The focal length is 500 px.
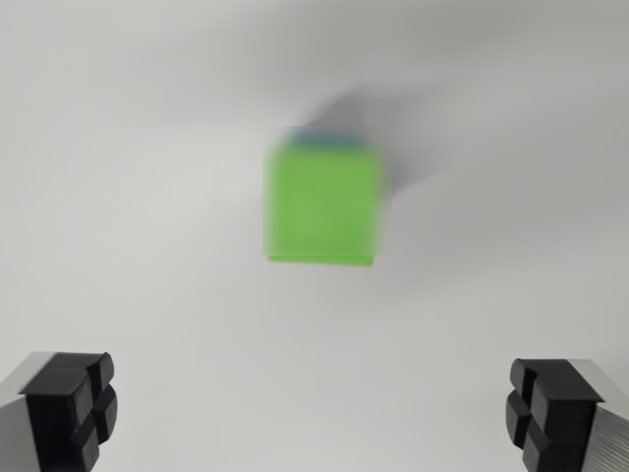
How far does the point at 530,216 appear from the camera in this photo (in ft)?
1.145

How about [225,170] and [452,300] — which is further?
[452,300]

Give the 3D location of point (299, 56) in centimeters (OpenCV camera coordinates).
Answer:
(-1.5, -11.6, 32.0)

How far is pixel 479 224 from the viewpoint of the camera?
1.153 feet

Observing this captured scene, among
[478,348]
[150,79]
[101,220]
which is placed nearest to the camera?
[150,79]

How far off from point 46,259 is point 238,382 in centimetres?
16.8

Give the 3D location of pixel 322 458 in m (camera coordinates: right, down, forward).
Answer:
(0.000, 0.182, 0.411)

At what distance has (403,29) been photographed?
1.031 feet

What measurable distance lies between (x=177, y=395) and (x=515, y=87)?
335 millimetres

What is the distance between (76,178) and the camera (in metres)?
0.346

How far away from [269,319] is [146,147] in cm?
15.1

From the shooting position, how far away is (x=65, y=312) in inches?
14.80

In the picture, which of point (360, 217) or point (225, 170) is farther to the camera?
point (225, 170)

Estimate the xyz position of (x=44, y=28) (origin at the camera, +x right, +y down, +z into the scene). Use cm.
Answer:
(-17.6, -13.3, 31.7)

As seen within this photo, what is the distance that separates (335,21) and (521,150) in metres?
0.149

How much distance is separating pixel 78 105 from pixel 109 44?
0.046m

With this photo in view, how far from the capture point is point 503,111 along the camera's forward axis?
32.8 centimetres

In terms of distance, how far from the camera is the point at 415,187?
344mm

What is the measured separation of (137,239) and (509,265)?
268mm

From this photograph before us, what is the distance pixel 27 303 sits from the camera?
1.228 ft

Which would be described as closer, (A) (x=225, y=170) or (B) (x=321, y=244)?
(B) (x=321, y=244)

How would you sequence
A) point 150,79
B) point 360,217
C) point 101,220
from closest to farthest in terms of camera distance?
point 360,217, point 150,79, point 101,220

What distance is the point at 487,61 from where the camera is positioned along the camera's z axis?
31.9 cm
